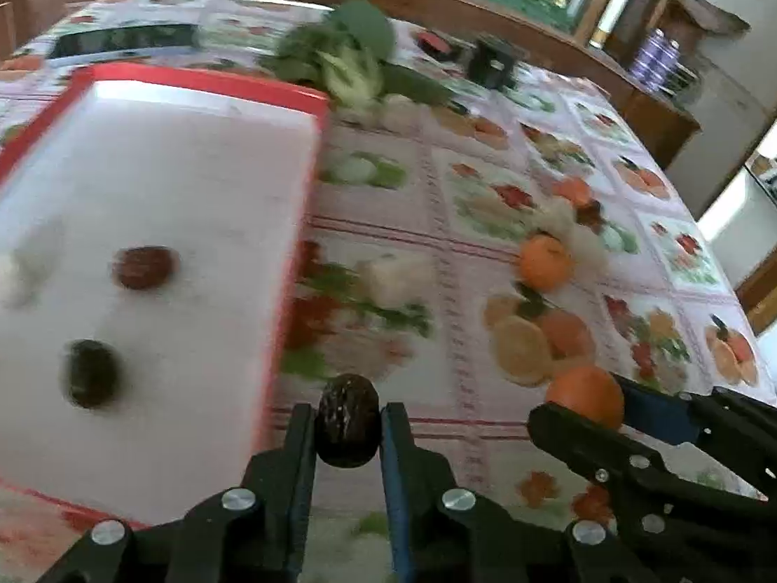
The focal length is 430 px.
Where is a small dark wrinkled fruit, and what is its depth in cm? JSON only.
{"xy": [346, 424], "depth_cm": 11.3}
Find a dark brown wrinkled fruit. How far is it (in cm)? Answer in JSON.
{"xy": [140, 266], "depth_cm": 18.7}
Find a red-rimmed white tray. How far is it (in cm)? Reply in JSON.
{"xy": [198, 165], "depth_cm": 26.1}
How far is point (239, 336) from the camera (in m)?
0.197
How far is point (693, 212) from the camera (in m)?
1.170
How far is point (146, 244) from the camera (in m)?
0.215
